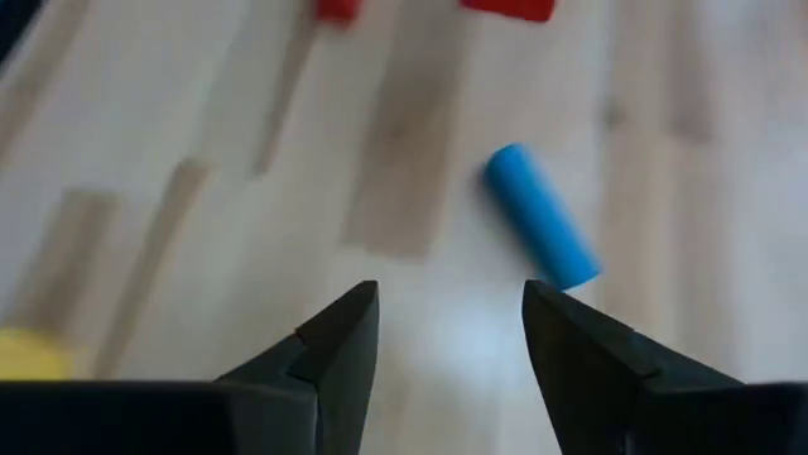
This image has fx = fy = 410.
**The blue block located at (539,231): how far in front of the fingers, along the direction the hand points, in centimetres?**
9.1

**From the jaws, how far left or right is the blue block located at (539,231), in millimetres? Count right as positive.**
+52

